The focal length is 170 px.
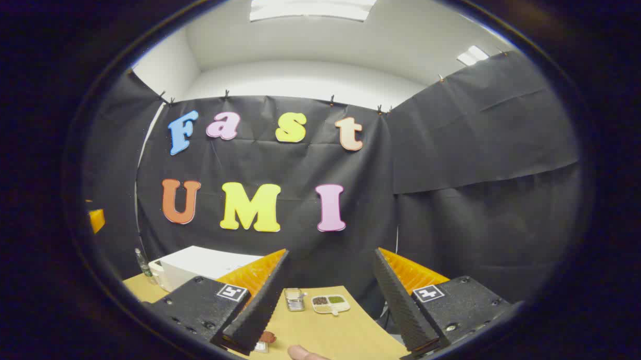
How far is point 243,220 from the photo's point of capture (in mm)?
868

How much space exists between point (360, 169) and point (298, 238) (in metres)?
0.62

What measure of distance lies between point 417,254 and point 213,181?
1.34 meters

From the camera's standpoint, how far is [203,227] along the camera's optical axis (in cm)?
79.0

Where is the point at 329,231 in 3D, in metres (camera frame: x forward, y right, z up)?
(0.963, 0.053, -0.353)

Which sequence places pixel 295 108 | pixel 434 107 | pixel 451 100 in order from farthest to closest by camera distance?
pixel 295 108, pixel 434 107, pixel 451 100

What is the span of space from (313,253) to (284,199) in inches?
16.05

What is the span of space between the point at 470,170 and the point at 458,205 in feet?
0.70

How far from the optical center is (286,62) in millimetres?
1494

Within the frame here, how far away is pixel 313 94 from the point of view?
1.25 metres

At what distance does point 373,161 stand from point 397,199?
0.34m

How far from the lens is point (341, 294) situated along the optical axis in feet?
2.32

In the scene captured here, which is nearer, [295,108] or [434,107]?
[434,107]

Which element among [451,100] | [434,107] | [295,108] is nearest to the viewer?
[451,100]

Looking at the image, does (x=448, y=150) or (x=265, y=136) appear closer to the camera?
(x=448, y=150)

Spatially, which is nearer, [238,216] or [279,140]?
[238,216]

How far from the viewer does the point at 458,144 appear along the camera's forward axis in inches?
24.92

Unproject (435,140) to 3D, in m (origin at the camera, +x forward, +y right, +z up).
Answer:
(0.782, 0.662, 0.267)

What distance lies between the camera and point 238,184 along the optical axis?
0.91 metres

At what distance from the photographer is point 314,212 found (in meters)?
0.96

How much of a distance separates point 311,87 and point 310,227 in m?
1.30

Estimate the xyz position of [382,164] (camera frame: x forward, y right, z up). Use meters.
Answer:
(1.115, 0.433, 0.126)

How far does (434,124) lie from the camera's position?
0.78 metres
